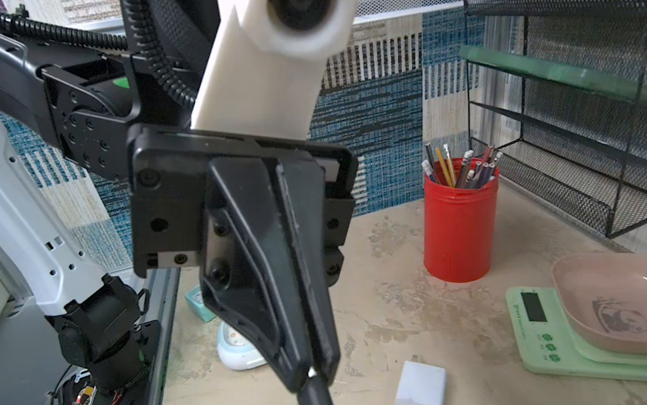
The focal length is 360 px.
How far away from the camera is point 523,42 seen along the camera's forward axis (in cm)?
70.7

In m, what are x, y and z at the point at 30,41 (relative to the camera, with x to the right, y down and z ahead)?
(-0.204, -0.102, 0.269)

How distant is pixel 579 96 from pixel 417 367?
1.717 feet

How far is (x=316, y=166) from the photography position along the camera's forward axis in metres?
0.16

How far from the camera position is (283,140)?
173 mm

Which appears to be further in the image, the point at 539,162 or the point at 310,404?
the point at 539,162

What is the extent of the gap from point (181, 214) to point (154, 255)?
2.6 cm

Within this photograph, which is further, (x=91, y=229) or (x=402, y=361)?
(x=91, y=229)

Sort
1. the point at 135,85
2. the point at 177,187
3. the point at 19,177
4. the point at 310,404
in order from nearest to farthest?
the point at 310,404, the point at 177,187, the point at 135,85, the point at 19,177

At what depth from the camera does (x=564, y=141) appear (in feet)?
2.19

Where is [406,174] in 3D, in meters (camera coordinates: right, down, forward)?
(0.195, -0.056, 0.856)

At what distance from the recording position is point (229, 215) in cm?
14.0

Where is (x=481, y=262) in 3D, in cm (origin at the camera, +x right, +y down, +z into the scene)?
(24.9, 8.9, 55.5)

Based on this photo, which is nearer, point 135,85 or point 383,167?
point 135,85

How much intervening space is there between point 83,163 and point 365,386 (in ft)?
1.20

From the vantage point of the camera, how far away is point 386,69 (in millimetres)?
759

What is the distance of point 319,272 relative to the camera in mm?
129

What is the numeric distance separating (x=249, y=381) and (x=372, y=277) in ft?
0.83

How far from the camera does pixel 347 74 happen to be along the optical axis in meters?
0.74

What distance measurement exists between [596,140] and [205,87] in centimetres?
68.0

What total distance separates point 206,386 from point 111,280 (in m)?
0.18

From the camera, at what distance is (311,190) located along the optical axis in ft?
0.50

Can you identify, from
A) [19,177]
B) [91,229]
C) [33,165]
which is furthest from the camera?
[91,229]
